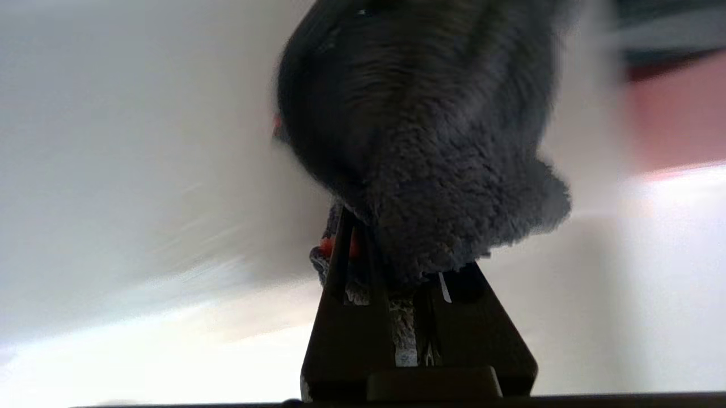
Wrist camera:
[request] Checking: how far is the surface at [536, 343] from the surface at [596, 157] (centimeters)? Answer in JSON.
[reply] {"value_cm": 11.2}
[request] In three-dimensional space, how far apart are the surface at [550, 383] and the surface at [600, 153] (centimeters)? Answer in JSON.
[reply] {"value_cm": 13.5}
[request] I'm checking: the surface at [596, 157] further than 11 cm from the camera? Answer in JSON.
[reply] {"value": true}
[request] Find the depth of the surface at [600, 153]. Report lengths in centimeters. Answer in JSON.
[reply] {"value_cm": 20.4}
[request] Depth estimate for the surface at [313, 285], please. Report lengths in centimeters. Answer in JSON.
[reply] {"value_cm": 21.5}
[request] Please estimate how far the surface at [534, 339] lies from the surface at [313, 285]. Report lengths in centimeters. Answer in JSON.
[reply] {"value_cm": 13.2}
